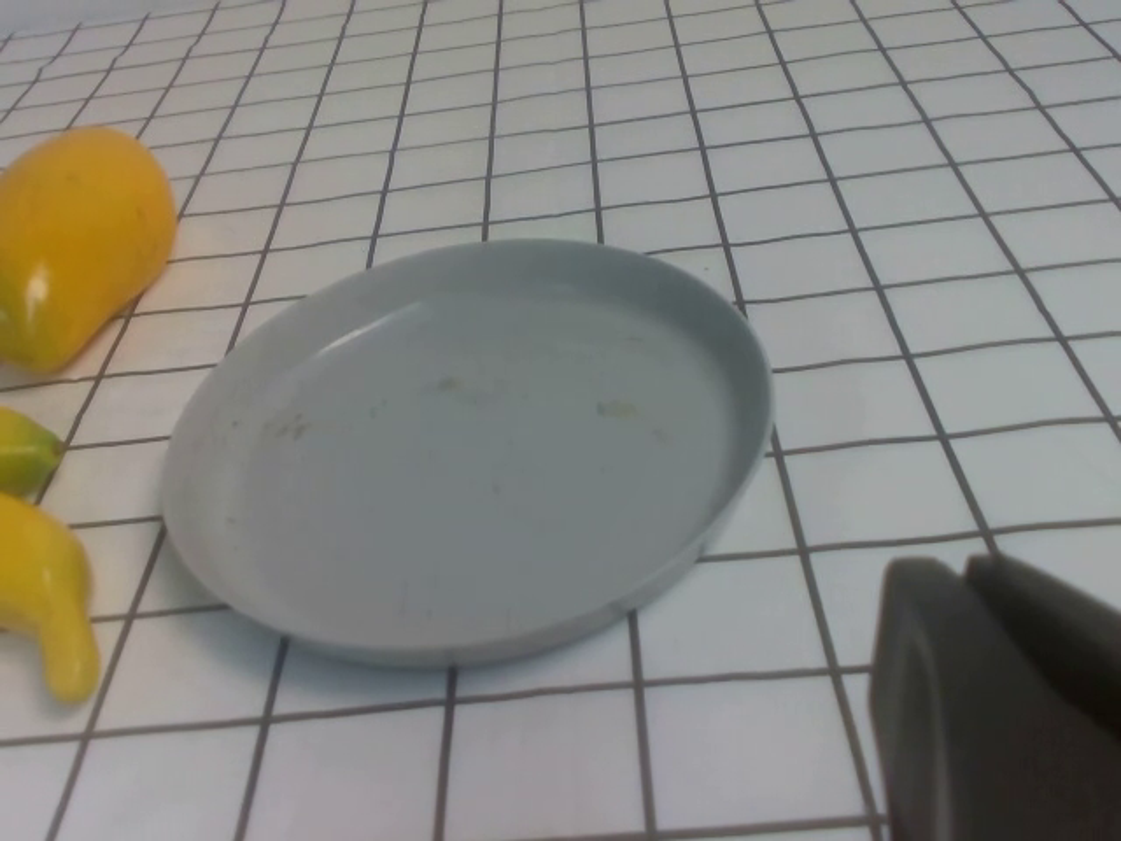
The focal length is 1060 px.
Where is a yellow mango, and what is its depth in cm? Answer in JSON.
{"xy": [88, 205], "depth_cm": 43.8}
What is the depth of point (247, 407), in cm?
39.0
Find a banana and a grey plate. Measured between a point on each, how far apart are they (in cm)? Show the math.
Banana: at (28, 447), depth ~ 36.9 cm
Grey plate: at (468, 454), depth ~ 36.2 cm
Offset in the image plane ~ 15.2 cm
Depth offset = 36.9 - 36.2 = 0.7 cm
Distance = sqrt(offset in the image plane**2 + depth offset**2) = sqrt(15.2**2 + 0.7**2) = 15.2 cm
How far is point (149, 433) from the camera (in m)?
0.405
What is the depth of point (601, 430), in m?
0.363
